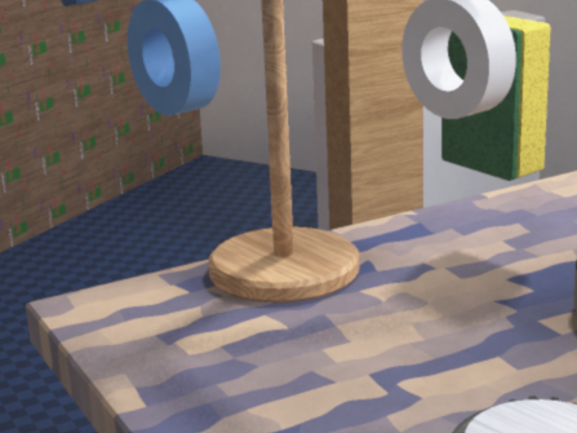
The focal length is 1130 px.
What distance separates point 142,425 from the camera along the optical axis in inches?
22.82

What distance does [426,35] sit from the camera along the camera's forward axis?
56.4 centimetres

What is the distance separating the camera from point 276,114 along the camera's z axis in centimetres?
71.0

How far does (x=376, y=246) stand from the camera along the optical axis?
0.791 meters

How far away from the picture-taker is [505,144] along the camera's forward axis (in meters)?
0.711

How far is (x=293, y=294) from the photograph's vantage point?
0.706 m

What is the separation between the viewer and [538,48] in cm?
69.7

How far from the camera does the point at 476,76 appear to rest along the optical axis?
0.544 meters
